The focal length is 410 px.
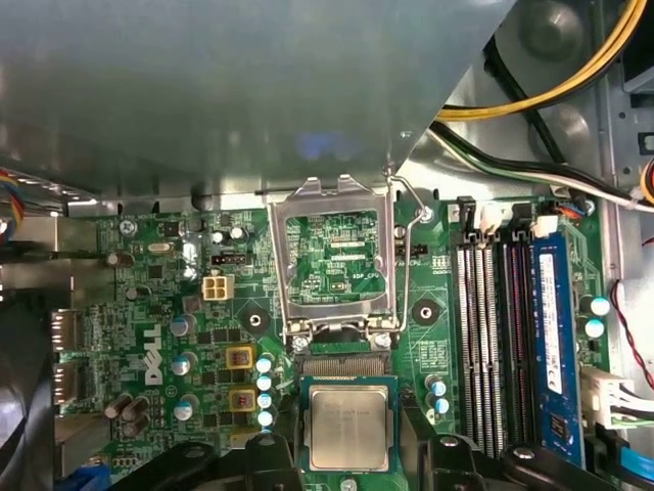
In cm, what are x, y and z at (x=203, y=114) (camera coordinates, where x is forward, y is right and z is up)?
(9.4, -2.9, 3.2)

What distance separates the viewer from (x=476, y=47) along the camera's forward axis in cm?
6.9

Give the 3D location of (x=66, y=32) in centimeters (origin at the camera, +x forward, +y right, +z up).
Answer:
(6.0, -3.9, 3.3)

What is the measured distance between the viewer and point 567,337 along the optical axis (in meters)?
0.148

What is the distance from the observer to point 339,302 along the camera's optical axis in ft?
0.580

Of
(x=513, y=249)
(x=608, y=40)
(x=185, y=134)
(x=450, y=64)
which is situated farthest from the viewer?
(x=513, y=249)

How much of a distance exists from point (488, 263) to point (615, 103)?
0.099 meters

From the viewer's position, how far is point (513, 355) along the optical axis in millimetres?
171

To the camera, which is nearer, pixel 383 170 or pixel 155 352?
pixel 383 170

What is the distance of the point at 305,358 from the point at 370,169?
0.085 meters

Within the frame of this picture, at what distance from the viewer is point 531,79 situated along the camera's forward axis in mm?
194

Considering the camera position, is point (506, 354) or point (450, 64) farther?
point (506, 354)

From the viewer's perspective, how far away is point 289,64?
7.3 cm

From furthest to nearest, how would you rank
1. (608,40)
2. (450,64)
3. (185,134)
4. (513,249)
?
(513,249), (608,40), (185,134), (450,64)

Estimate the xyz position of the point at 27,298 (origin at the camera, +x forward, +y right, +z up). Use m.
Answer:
(0.120, -0.090, -0.014)

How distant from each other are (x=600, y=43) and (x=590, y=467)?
190 mm

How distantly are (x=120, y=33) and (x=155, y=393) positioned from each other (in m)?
0.158

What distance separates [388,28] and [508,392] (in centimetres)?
16.3

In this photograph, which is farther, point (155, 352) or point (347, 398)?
point (155, 352)

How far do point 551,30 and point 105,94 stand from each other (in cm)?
20.7

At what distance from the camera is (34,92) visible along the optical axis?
3.11 inches

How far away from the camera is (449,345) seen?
17.8cm

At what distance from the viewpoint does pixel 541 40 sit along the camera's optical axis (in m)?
0.195
